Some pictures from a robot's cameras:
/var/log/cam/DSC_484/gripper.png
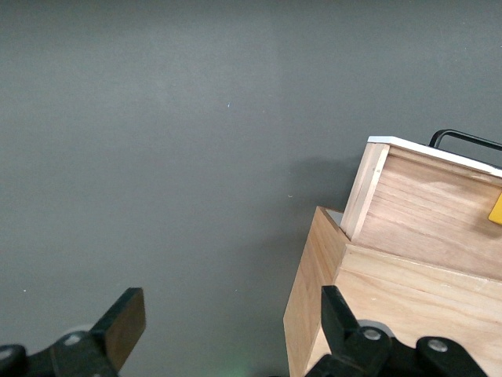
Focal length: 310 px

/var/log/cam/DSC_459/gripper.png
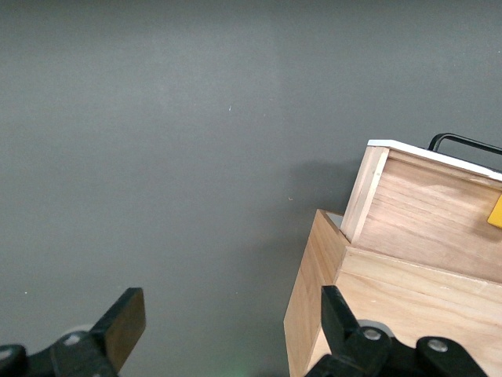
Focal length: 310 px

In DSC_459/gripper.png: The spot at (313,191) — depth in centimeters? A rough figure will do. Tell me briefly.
That's 59 centimeters.
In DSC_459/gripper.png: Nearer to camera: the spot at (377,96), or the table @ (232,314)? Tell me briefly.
I'd say the spot at (377,96).
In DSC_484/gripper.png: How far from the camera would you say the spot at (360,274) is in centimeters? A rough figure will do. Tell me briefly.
Close to 39 centimeters.
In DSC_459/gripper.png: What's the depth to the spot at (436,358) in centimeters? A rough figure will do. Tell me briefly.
That's 9 centimeters.
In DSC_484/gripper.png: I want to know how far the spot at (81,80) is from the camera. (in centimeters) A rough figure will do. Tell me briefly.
Roughly 55 centimeters from the viewpoint.
